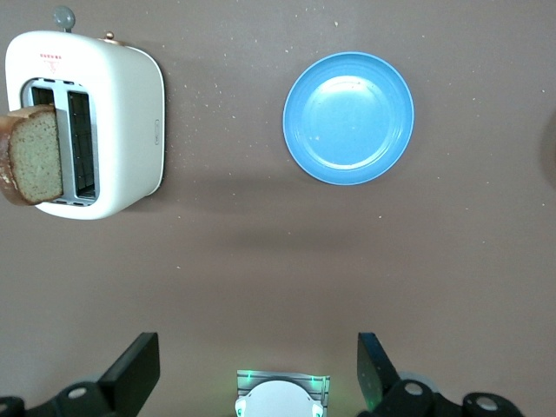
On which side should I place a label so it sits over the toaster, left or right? left
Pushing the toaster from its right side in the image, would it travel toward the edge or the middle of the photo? the edge
